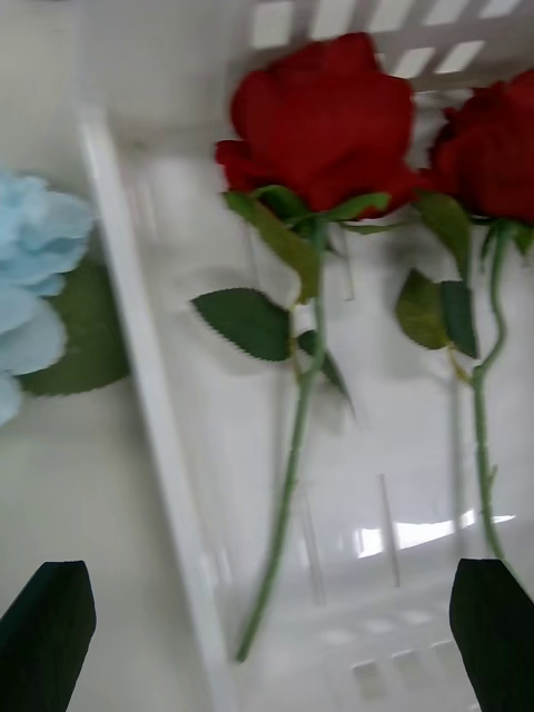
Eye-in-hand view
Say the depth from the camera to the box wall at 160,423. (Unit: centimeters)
Approximately 21.0 cm.
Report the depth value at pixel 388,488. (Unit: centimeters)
Approximately 25.6 cm.
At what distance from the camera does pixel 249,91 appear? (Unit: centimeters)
Approximately 17.8 cm.
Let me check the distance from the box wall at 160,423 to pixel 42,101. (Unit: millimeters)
Approximately 181 mm.
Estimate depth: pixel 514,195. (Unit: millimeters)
Approximately 195 mm.
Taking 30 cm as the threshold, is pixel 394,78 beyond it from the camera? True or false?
False.
